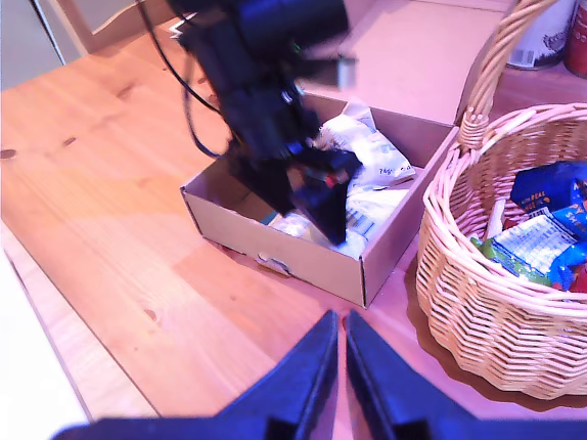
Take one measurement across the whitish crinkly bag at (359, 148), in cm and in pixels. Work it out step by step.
Real span ≈ 9.9 cm
Edges: (335, 118), (390, 185)
Apparent span = √((390 − 335)² + (185 − 118)²) = 87 px
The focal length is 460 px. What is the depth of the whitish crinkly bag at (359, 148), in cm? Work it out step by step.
Depth = focal length × real span ÷ apparent span = 460 × 9.9 ÷ 87 = 52.3 cm
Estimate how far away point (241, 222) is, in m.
0.41
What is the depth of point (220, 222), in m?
0.43
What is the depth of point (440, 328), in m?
0.34
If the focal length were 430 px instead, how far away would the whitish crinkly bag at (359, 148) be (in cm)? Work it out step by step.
Depth = focal length × real span ÷ apparent span = 430 × 9.9 ÷ 87 = 48.9 cm
